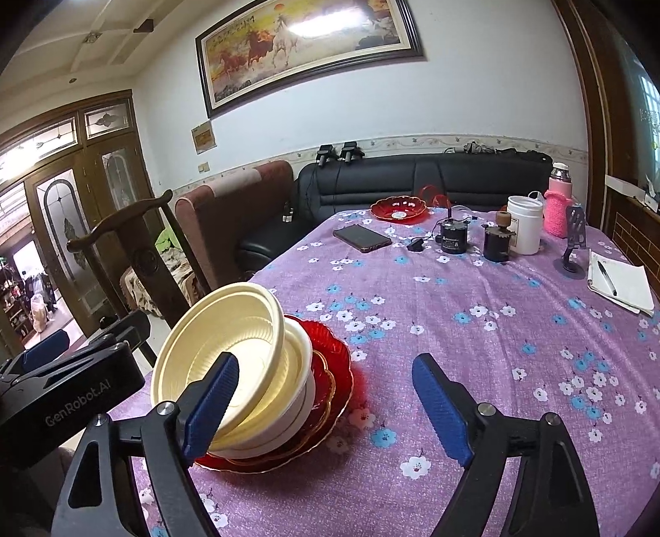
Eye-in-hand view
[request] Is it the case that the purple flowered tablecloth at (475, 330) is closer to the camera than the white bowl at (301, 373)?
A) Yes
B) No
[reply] B) No
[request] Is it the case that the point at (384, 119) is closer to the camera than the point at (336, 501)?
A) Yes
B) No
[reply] B) No
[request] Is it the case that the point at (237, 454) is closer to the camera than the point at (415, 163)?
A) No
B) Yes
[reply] B) Yes
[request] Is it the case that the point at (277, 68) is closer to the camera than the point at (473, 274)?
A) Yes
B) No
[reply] B) No
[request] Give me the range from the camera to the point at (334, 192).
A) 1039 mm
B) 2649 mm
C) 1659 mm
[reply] C) 1659 mm
